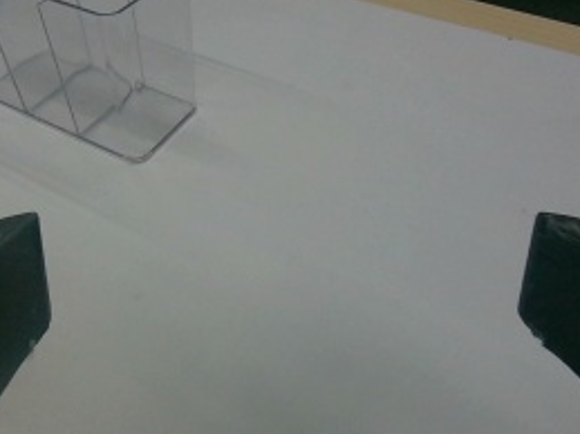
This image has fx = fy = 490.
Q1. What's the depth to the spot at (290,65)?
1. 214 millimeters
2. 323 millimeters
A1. 2

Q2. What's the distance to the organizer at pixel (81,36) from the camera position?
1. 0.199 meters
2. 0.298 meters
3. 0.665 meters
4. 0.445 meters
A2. 1

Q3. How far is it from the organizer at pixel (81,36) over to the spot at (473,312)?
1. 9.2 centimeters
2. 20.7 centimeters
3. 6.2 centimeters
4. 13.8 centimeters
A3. 2

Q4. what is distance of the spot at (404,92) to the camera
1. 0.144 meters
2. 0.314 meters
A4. 2

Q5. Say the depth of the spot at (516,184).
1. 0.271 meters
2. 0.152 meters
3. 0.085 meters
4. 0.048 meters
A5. 1

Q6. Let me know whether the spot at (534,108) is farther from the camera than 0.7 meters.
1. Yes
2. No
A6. 2

